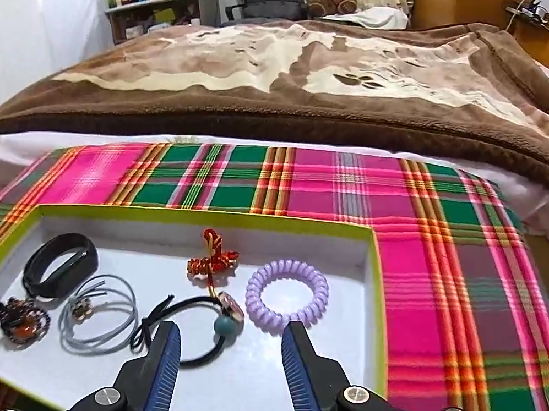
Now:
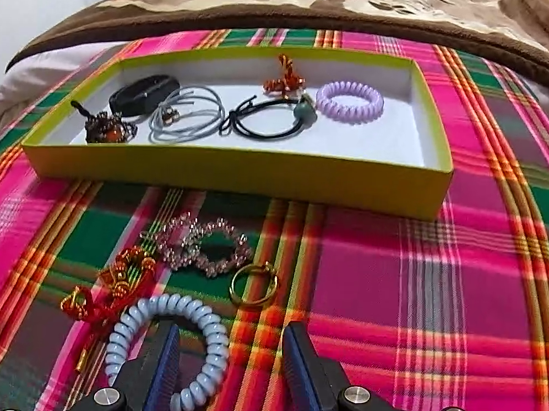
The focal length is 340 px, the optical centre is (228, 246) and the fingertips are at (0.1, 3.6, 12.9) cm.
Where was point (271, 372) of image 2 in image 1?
out of view
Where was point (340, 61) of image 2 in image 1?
[282, 231]
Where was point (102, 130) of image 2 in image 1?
[14, 323]
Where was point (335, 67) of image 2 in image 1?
[275, 240]
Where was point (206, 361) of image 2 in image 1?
out of view
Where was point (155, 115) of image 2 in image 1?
[65, 309]
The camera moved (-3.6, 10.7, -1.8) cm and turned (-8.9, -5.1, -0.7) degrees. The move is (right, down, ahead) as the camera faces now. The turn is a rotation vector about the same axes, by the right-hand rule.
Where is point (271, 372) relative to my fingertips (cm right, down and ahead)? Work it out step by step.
In image 1: out of view, so can't triangulate
Estimated depth ≈ 12.5 cm
Right of the camera ≈ 1.7 cm
Down from the camera ≈ 4.9 cm
Offset = (right, down, depth) − fingertips = (1.7, 4.9, 12.5) − (0.1, 3.6, 12.9) = (1.6, 1.3, -0.4) cm
Would closing now pinch that exact spot? maybe
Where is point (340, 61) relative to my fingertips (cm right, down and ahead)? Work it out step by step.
In image 1: (282, 231)
Lens distortion: too large to triangulate
Estimated depth ≈ 23.6 cm
Right of the camera ≈ 9.1 cm
Down from the camera ≈ -15.1 cm
Offset = (right, down, depth) − fingertips = (9.1, -15.1, 23.6) − (0.1, 3.6, 12.9) = (9.0, -18.7, 10.7) cm
Would closing now pinch that exact spot? no
